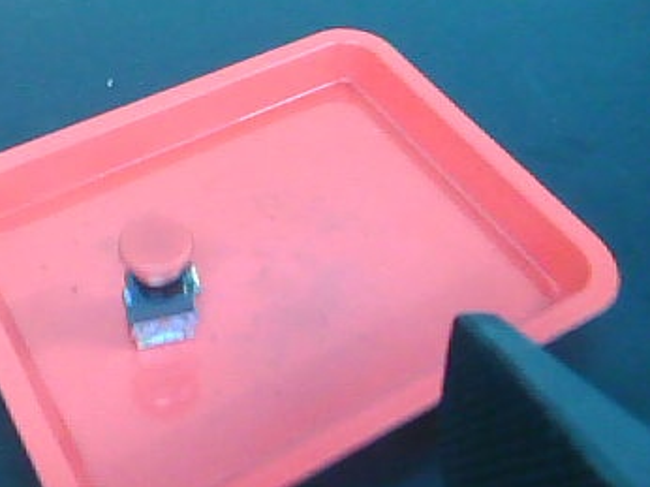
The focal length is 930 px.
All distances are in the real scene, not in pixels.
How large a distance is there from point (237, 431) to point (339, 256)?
0.126 m

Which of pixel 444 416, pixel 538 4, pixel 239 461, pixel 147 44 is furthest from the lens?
pixel 538 4

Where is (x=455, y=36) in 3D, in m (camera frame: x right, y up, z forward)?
(0.097, 0.153, 0.696)

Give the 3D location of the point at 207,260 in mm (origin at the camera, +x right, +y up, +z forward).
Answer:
(-68, -10, 545)

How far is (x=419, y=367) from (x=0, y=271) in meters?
0.242

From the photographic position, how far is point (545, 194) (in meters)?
0.564

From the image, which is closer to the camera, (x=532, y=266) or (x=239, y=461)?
(x=239, y=461)

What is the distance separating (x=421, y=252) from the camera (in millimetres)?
566

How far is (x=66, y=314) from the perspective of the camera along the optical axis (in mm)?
514

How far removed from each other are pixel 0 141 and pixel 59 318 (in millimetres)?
149

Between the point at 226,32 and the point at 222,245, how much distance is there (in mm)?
200

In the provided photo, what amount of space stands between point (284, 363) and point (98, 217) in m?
0.148

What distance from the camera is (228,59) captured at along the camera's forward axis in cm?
65.8

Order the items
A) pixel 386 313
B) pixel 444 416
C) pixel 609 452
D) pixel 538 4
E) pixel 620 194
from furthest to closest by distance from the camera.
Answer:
1. pixel 538 4
2. pixel 620 194
3. pixel 386 313
4. pixel 444 416
5. pixel 609 452

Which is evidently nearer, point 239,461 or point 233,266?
point 239,461

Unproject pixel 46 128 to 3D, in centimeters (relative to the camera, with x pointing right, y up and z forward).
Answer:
(-18.5, 7.5, 60.0)

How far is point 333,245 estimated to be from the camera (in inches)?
22.09

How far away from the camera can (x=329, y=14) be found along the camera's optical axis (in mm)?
699

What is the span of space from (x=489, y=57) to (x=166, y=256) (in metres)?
0.334

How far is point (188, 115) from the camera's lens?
592 millimetres

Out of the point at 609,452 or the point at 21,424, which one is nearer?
the point at 609,452

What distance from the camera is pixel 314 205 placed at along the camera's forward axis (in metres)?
0.579

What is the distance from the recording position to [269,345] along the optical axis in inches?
20.28
